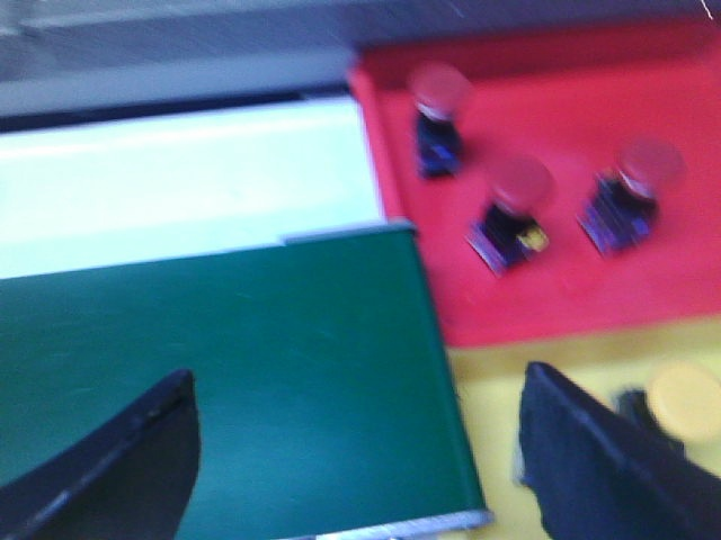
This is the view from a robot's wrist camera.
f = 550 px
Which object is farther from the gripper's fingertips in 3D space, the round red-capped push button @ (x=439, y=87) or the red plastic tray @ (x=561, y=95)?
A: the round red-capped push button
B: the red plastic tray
B
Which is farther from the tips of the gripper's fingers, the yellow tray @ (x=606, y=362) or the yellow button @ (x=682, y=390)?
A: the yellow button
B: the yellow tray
B
